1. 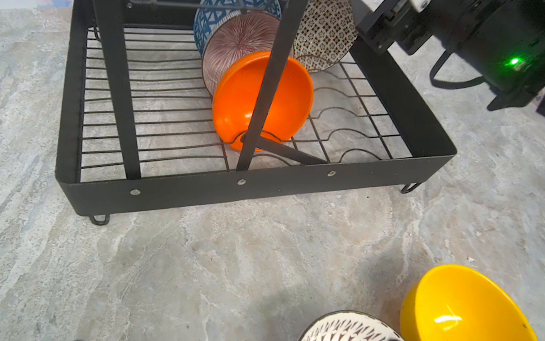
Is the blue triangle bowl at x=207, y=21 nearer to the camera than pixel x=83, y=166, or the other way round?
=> Pixel x=83, y=166, by the look of it.
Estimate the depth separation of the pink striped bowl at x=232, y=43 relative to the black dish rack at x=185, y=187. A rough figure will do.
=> Roughly 8 cm.
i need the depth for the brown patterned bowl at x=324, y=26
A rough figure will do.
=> Looks like 45 cm.
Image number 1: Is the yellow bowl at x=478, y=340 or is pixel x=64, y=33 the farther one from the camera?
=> It would be pixel x=64, y=33.
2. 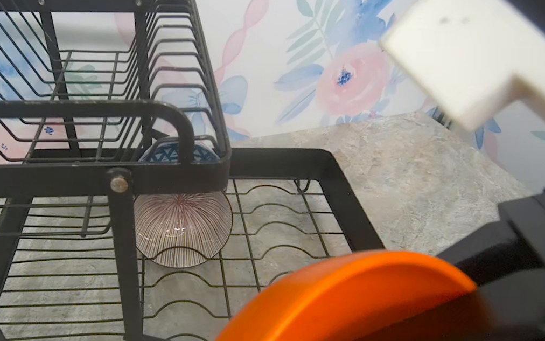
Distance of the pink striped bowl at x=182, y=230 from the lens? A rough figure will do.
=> Depth: 42 cm.
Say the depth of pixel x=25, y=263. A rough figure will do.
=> 36 cm or so.
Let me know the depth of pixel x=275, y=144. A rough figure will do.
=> It's about 65 cm away.
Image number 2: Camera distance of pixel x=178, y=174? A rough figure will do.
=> About 17 cm from the camera.
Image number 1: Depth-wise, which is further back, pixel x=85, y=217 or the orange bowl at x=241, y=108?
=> The orange bowl at x=241, y=108 is the farther one.
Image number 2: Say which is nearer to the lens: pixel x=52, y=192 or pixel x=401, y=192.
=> The closer one is pixel x=52, y=192.
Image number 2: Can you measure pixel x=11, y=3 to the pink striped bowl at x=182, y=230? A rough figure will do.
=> 28 cm or so.
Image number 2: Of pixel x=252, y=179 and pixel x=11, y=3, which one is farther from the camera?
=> Farther: pixel x=252, y=179
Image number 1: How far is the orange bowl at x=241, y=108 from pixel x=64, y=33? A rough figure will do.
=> That's roughly 29 cm.
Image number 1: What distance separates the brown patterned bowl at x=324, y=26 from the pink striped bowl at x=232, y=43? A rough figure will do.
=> Estimated: 17 cm.
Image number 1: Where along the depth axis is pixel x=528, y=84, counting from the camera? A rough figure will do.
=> 26 cm from the camera.
